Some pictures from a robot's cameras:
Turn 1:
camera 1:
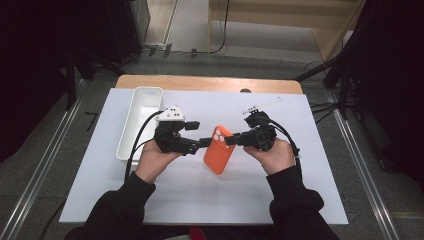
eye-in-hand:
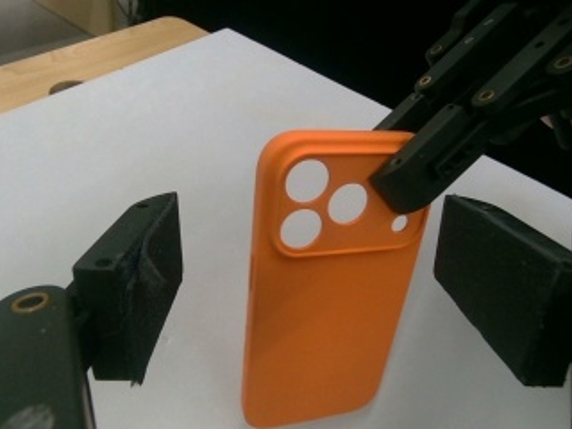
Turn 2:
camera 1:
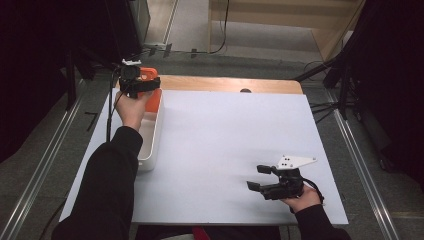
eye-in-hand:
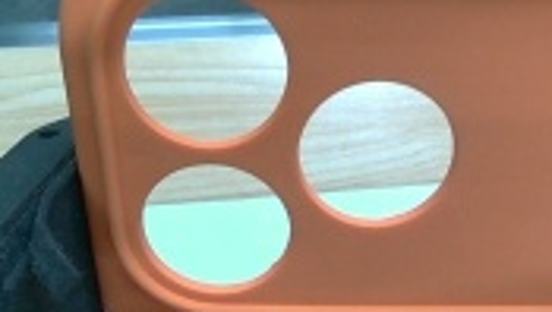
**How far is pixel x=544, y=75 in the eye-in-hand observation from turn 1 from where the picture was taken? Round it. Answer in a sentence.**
The depth of pixel x=544, y=75 in the eye-in-hand observation from turn 1 is 13 centimetres.

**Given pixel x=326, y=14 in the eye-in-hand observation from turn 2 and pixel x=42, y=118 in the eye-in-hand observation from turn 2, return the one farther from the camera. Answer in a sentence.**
From the camera's viewpoint, the farther of pixel x=326, y=14 in the eye-in-hand observation from turn 2 and pixel x=42, y=118 in the eye-in-hand observation from turn 2 is pixel x=42, y=118 in the eye-in-hand observation from turn 2.

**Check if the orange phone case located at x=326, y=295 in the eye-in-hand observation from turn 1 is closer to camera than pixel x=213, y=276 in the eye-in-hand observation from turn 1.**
Yes.

